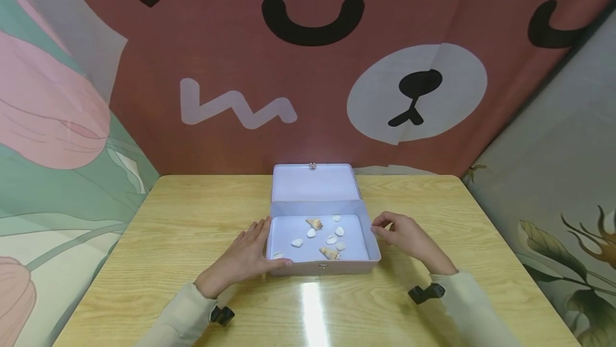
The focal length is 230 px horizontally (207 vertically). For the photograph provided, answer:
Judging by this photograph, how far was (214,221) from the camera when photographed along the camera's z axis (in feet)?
2.044

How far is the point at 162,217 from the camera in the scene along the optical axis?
2.064ft

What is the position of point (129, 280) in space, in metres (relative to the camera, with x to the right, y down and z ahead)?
(-0.397, 0.268, 0.512)

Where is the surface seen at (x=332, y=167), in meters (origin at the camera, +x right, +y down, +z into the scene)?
(0.084, -0.022, 0.731)

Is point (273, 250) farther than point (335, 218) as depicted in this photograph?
No

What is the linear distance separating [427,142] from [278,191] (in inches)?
18.12

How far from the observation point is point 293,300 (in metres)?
0.479

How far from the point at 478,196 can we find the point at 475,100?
0.341 meters

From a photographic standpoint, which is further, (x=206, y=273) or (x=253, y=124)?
(x=253, y=124)

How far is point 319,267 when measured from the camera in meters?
0.486

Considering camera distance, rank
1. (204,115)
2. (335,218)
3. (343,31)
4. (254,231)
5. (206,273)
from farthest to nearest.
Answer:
(335,218), (204,115), (254,231), (343,31), (206,273)

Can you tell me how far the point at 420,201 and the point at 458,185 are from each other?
160 millimetres

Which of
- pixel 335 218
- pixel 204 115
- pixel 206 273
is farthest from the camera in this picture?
pixel 335 218

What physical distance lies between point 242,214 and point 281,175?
0.538 ft

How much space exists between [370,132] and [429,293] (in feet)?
1.416

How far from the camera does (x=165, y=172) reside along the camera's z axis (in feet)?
2.428

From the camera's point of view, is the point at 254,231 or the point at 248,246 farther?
the point at 254,231

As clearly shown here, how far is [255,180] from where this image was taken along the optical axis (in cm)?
72.2

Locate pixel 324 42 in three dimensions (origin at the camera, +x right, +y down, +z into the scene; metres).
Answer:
(0.037, -0.289, 0.451)

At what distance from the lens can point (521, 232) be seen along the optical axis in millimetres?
565

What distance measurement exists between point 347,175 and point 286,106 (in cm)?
29.1

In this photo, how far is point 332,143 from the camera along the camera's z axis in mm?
662

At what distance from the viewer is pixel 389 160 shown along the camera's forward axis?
0.718m
